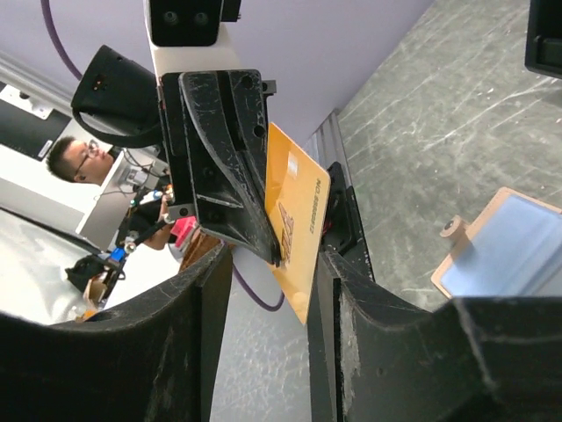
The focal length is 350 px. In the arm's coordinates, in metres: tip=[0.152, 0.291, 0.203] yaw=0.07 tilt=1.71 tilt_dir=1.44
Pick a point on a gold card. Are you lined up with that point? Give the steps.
Gold card: at (297, 184)
Where the gripper would land if it went straight down: (294, 254)
Error right in the image: about 0.027 m
Error up in the image: about 0.007 m
Image right, in the arm's axes = (cos(yaw), sin(yaw)) = (cos(0.07), sin(0.07)) = (0.998, 0.070)
Image up, in the arm's axes = (-sin(yaw), cos(yaw)) = (-0.070, 0.998)
Move = error right * image right + error up * image up = 0.027 * (0.998, 0.070) + 0.007 * (-0.070, 0.998) = (0.026, 0.009) m
New position = tip + move = (0.152, 0.291) + (0.026, 0.009) = (0.178, 0.300) m
Length of the move = sqrt(0.026^2 + 0.009^2) = 0.028 m
Lined up (within 0.02 m)? 0.028 >= 0.02, so no
